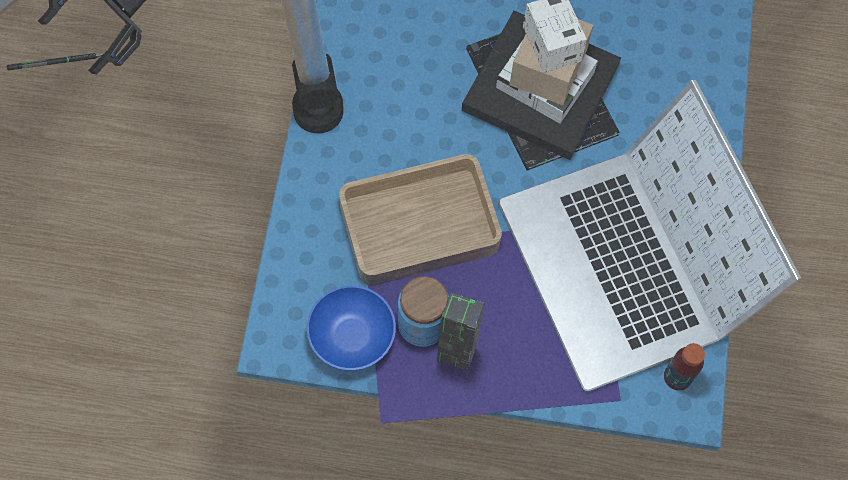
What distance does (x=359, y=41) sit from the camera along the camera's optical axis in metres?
2.201

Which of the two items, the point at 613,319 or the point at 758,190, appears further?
the point at 758,190

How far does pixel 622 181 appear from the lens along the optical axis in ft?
6.897

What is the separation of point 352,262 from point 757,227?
59.8cm

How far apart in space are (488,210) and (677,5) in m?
0.506

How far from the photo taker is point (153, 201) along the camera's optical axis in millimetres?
3068

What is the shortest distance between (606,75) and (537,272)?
0.345 metres

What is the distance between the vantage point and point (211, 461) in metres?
2.849

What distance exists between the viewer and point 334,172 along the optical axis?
211.3 cm

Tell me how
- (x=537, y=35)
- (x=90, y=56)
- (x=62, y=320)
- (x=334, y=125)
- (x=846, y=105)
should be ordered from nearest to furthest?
(x=90, y=56)
(x=537, y=35)
(x=334, y=125)
(x=62, y=320)
(x=846, y=105)

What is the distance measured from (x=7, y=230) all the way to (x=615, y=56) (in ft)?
5.045

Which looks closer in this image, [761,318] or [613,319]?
[613,319]

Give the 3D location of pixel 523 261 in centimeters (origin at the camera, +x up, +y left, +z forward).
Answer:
(-3.3, -15.1, 206.0)

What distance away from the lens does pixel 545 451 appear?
113.12 inches

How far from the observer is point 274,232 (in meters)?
2.073

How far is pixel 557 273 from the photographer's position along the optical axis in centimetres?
204.4

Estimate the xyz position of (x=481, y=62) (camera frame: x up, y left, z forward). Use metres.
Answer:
(0.285, -0.092, 2.178)
